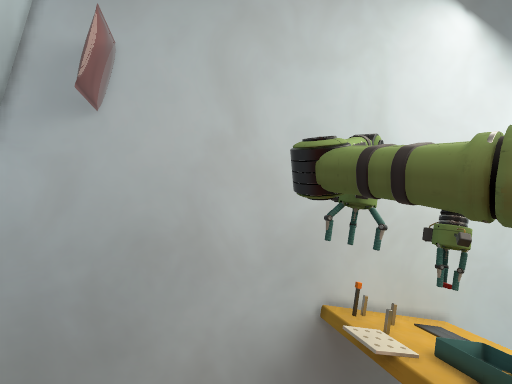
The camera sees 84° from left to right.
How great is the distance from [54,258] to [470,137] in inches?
70.15

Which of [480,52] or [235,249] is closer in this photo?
[235,249]

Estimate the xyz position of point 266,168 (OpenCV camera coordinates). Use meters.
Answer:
(0.041, -0.092, 1.103)

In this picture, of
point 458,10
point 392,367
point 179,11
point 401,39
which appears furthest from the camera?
point 458,10

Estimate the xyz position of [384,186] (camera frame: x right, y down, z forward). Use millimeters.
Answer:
(142, -6, 314)

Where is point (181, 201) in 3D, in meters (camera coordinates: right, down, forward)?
(-0.269, 0.034, 1.024)

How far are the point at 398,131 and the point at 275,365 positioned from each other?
1087 millimetres

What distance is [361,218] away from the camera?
1.179 metres

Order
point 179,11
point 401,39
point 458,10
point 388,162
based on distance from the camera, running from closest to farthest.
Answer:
point 388,162 → point 179,11 → point 401,39 → point 458,10

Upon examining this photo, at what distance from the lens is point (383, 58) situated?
4.124 feet

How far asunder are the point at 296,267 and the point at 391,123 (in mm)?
751

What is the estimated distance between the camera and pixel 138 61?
1023mm

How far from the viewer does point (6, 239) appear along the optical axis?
2.943 feet

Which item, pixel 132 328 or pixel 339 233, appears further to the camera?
pixel 339 233

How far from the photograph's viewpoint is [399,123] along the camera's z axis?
1253 millimetres

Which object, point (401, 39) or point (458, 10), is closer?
point (401, 39)

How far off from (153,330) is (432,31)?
174.0cm

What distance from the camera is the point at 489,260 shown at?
4.301 ft

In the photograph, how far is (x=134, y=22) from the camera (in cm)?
103.0

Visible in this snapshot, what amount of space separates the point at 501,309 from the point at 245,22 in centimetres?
170.0

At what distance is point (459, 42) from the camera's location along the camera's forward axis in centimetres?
135.9

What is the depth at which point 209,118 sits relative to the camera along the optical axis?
1.067m

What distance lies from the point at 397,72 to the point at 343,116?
0.351 meters
